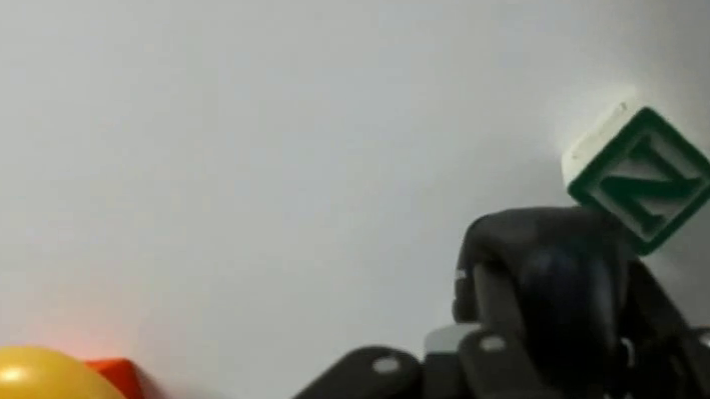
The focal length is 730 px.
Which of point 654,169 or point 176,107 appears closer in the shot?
point 654,169

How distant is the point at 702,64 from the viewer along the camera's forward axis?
0.195m

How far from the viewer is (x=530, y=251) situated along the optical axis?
148 millimetres

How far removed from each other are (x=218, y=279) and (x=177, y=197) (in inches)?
1.22

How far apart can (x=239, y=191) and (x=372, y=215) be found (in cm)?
4.4

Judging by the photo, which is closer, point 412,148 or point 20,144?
point 412,148

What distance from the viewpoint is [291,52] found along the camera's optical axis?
22.2 centimetres

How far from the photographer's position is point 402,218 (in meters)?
0.232

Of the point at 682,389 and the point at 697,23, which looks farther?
the point at 697,23

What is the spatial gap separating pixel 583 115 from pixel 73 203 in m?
0.169

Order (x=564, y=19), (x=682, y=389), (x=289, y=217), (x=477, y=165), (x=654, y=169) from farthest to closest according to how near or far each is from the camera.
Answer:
(x=289, y=217), (x=477, y=165), (x=564, y=19), (x=654, y=169), (x=682, y=389)

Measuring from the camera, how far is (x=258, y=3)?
0.718 ft

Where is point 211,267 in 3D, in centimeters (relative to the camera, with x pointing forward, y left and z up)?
(25.4, 4.8, -2.3)

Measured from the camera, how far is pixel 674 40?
0.194m

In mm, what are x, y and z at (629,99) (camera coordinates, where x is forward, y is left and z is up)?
(202, -77, 28)

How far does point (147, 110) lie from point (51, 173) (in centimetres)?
4.3

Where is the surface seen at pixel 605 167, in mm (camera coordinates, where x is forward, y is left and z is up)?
(178, -62, 8)

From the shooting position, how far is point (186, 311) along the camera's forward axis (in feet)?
0.859

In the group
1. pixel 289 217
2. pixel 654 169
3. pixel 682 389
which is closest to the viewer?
pixel 682 389

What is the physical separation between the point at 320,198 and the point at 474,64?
0.212 ft

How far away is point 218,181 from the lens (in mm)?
243

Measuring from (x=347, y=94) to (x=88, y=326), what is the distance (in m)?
0.131

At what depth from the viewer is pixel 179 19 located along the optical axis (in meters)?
0.226
